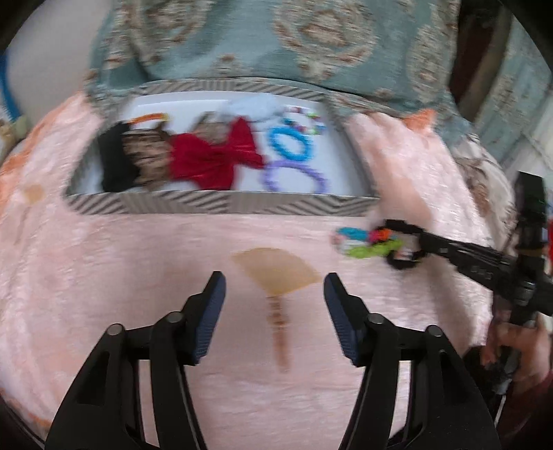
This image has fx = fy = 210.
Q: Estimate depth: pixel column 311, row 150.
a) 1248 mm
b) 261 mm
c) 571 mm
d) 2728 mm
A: b)
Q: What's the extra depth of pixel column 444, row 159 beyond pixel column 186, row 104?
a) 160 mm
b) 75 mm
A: b)
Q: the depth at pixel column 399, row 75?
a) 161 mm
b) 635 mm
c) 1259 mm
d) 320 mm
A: d)
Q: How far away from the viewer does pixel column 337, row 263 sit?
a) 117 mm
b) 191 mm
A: b)
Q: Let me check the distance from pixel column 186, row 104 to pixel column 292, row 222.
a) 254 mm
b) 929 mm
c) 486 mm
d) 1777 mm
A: a)
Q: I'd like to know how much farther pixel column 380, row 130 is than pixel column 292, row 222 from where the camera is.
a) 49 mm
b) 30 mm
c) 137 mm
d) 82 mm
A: c)
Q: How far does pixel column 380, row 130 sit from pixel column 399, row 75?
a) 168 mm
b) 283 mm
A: a)
